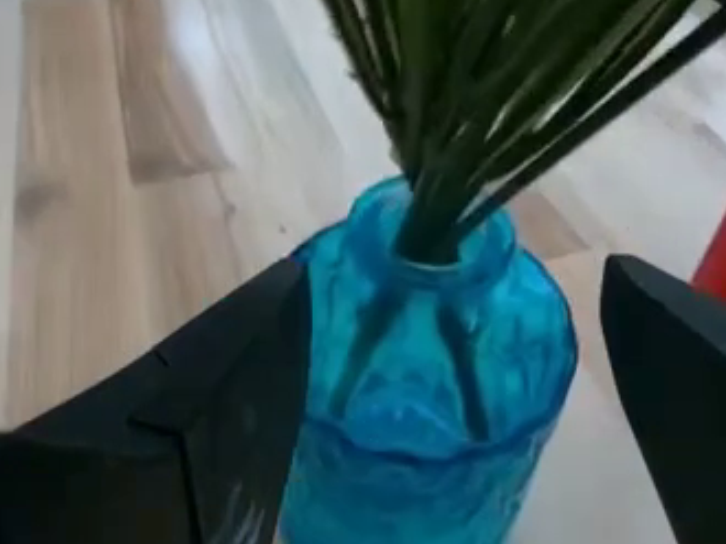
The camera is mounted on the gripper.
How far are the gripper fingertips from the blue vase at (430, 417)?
0.024 m
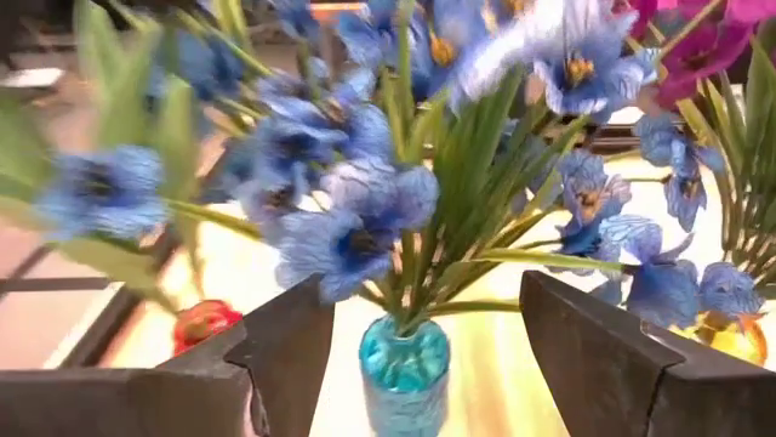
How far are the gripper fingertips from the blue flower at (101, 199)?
0.093 m
